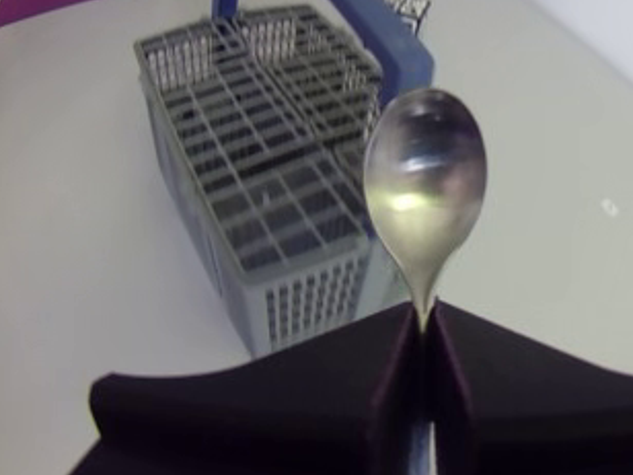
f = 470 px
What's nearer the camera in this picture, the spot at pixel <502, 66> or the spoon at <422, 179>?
The spoon at <422, 179> is the nearer one.
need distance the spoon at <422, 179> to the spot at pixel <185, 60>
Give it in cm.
Just about 25.2 cm.
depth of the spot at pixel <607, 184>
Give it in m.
Around 0.425 m.
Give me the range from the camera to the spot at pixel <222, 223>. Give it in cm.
About 21.8 cm.
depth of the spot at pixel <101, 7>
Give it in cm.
55.8 cm from the camera.
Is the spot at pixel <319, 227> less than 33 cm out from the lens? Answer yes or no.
yes
